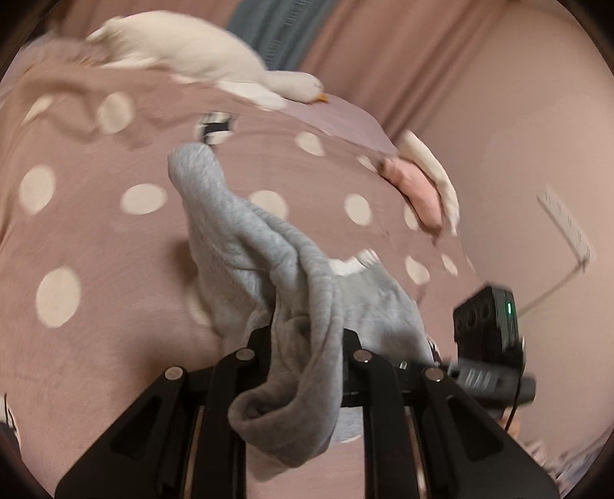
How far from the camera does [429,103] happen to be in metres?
1.123

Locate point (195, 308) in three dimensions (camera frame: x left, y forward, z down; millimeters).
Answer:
(120, 228, 62)

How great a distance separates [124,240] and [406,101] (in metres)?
1.513

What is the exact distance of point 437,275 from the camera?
52.0 centimetres

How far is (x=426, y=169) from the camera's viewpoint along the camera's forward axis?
1.709 feet

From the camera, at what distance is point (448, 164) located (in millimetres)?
1142

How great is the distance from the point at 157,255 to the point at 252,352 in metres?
0.231

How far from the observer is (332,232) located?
42.8 cm

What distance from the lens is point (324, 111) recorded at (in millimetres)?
819

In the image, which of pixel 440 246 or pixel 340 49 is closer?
pixel 440 246

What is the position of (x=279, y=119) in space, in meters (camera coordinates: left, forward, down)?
(0.060, 0.459, -0.288)

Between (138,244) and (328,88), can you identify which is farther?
(328,88)

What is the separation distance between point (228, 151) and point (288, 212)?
0.153m

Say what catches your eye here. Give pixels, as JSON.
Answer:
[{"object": "white goose plush", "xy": [200, 58]}, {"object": "pink spotted bedspread", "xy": [88, 215]}]

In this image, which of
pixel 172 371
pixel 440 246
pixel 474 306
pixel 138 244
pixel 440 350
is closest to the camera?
pixel 172 371

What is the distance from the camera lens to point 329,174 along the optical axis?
47.4 cm

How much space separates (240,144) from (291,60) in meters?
0.849

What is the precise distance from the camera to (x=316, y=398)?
0.061m
